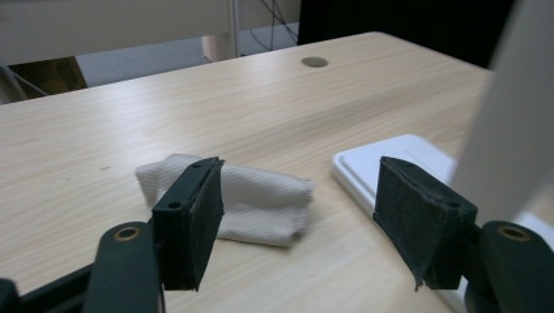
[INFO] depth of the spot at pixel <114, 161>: 29.7 cm
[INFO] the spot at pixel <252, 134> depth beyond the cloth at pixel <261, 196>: 10.8 cm
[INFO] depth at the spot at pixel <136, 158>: 30.1 cm
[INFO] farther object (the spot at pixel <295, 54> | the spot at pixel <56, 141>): the spot at pixel <295, 54>
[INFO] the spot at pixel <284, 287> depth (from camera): 19.9 cm
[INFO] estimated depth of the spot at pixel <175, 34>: 151.9 cm
